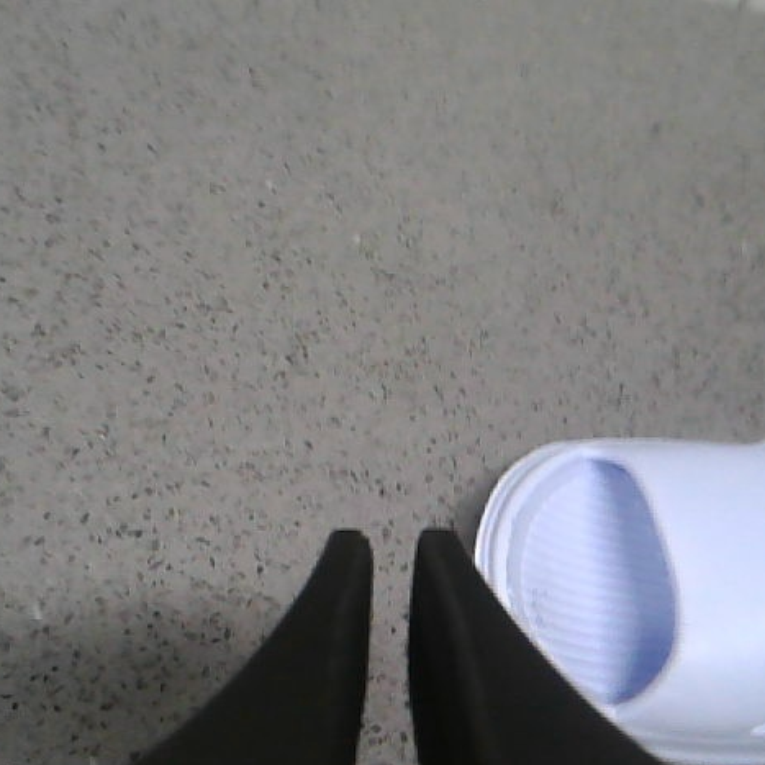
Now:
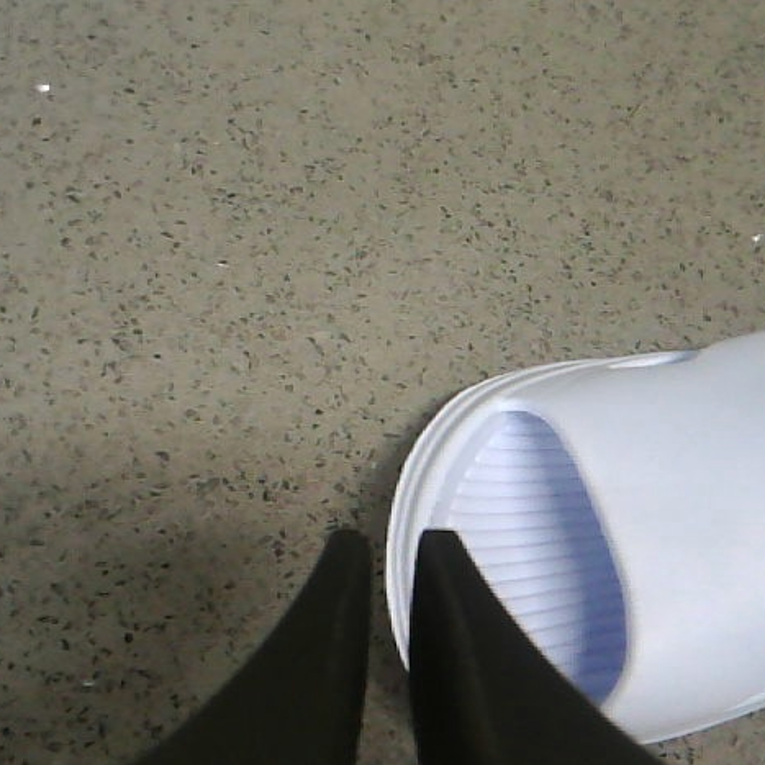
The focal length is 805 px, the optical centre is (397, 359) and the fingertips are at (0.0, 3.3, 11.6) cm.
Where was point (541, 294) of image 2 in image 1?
[631, 393]
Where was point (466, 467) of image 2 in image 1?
[549, 492]
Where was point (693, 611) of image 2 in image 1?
[729, 633]
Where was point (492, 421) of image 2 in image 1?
[577, 464]
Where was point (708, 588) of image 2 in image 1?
[745, 616]
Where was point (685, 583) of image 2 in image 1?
[725, 609]
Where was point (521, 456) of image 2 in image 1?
[599, 494]
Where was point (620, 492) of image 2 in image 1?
[680, 528]
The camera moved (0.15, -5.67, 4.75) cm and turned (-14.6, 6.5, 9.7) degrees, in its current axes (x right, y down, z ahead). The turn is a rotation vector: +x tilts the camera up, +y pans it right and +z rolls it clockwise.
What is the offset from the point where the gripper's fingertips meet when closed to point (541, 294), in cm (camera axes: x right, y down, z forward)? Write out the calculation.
In image 1: (631, 393)
Lens distortion: small
Corrected for the turn = (631, 393) rotated by (14.6, -6.5, -9.7) degrees = (525, 155)
Parallax in y = 155 − 294 = -139 px
Pixels from centre = 155 − 359 = -204 px
Depth = (focal length × move down − pixels from centre × move ahead) ÷ parallax = (805 × (-5.67) − (-204) × 4.75) ÷ (-139) = (-4564.35 − (-969)) ÷ (-139) = -3595.35 ÷ (-139) = 25.9 cm
Right of the camera = (x − centre x) × depth ÷ focal length = (541 − 397) × 25.9 ÷ 805 = 4.6 cm
Down from the camera = (y − centre y) × depth ÷ focal length = (294 − 359) × 25.9 ÷ 805 = -2.1 cm
From the fingertips = (right, down, depth) − fingertips = (4.6, -2.1, 25.9) − (0.0, 3.3, 11.6) = (4.6, -5.4, 14.3) cm
Would closing now pinch that exact spot? no
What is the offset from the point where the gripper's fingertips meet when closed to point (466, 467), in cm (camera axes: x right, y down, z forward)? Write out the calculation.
In image 1: (549, 492)
Lens distortion: small
Corrected for the turn = (549, 492) rotated by (14.6, -6.5, -9.7) degrees = (458, 267)
Parallax in y = 267 − 467 = -200 px
Pixels from centre = 267 − 359 = -92 px
Depth = (focal length × move down − pixels from centre × move ahead) ÷ parallax = (805 × (-5.67) − (-92) × 4.75) ÷ (-200) = (-4564.35 − (-437)) ÷ (-200) = -4127.35 ÷ (-200) = 20.6 cm
Right of the camera = (x − centre x) × depth ÷ focal length = (466 − 397) × 20.6 ÷ 805 = 1.8 cm
Down from the camera = (y − centre y) × depth ÷ focal length = (467 − 359) × 20.6 ÷ 805 = 2.8 cm
From the fingertips = (right, down, depth) − fingertips = (1.8, 2.8, 20.6) − (0.0, 3.3, 11.6) = (1.8, -0.5, 9.0) cm
Would closing now pinch that exact spot? no
